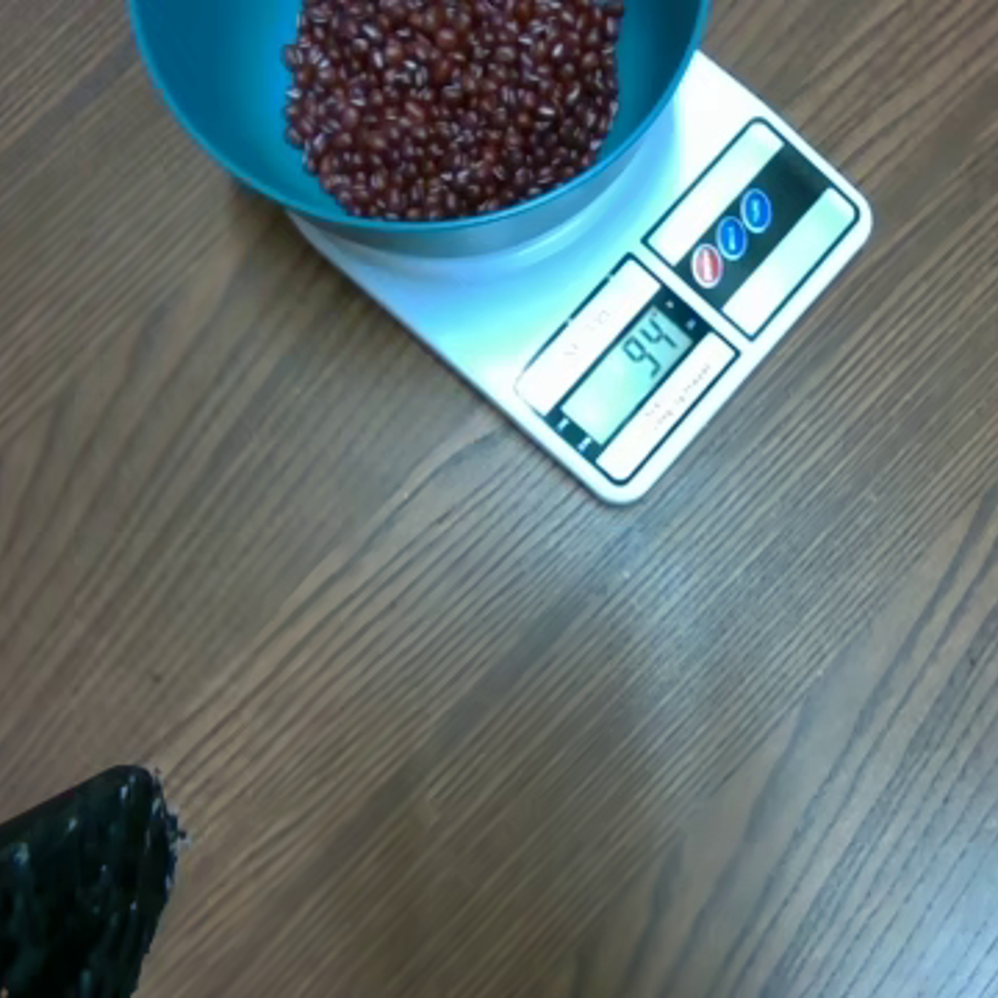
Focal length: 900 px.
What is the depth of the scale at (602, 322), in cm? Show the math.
Physical size ≈ 15.1 cm
Edge pixels: (458, 370), (722, 71)
Size in the image = sqrt((722 - 458)^2 + (370 - 71)^2) = 399 px
Depth = focal length * physical size / size in the image = 900 * 15.1 / 399 = 34.1 cm
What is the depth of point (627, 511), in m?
0.339
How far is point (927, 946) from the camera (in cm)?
32.3
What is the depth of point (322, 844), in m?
0.322
